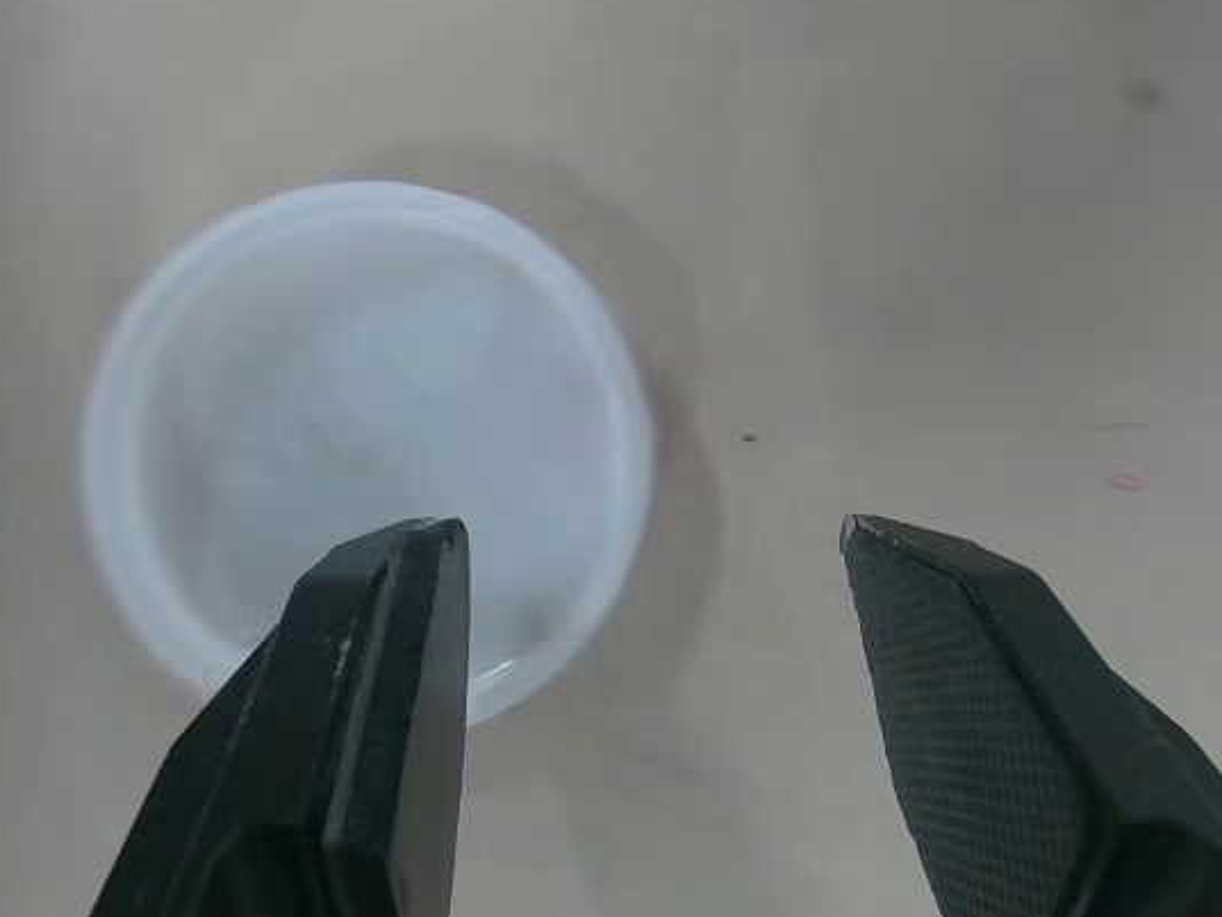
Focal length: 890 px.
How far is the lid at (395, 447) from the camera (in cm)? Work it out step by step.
Physical size ≈ 7.4 cm
Endpoints: (85, 405), (651, 483)
Size in pixels = √((651 - 85)² + (483 - 405)²) = 571 px
Depth = focal length · physical size / size in pixels = 890 · 7.4 / 571 = 11.5 cm
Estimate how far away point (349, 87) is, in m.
0.12
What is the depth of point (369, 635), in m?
0.07
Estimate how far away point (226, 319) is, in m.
0.12
